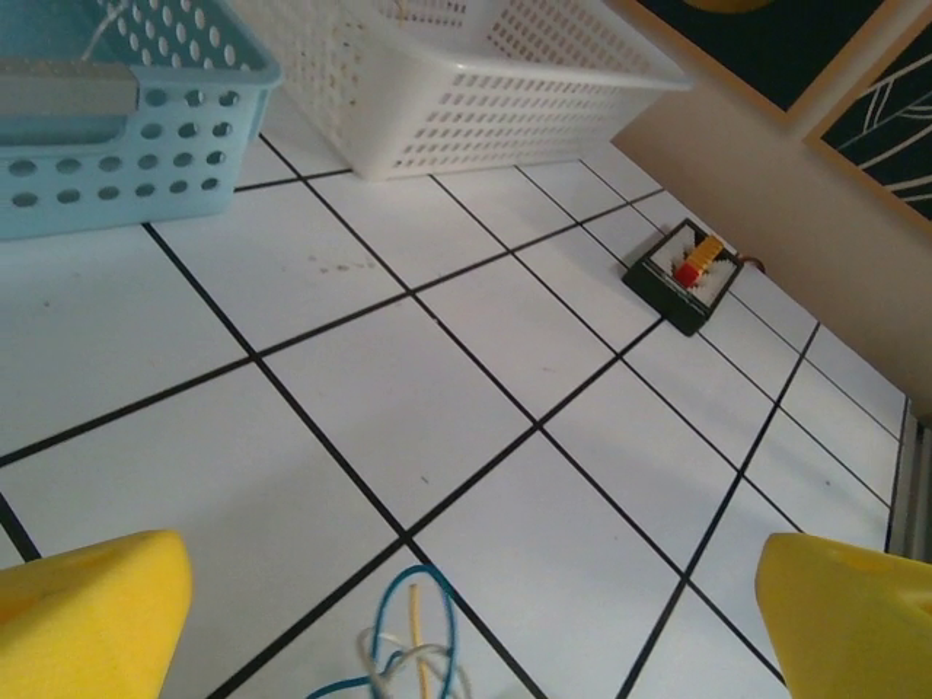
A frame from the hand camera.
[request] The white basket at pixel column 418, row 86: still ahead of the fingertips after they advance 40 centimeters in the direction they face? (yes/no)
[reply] no
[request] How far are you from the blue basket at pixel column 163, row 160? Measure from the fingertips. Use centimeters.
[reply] 22.8 centimeters
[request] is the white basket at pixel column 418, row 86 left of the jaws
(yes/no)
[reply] yes
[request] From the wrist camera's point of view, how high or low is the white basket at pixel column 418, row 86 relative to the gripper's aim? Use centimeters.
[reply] 6.4 centimeters up
